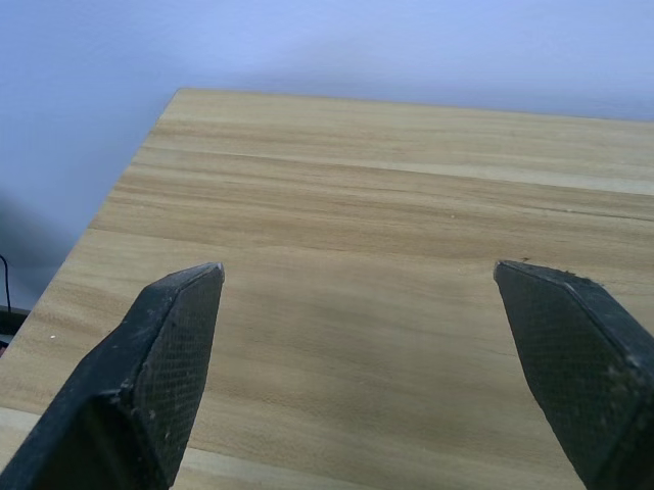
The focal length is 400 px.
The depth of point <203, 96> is 0.289 meters.
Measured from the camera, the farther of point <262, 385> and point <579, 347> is point <262, 385>.
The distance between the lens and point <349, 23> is 0.230 meters.
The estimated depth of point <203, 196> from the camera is 0.221 meters.
